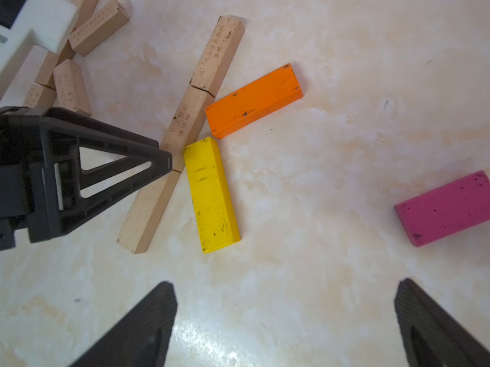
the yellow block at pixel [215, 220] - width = 33 mm
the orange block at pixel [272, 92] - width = 32 mm
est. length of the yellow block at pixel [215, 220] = 89 mm
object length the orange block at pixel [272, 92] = 88 mm
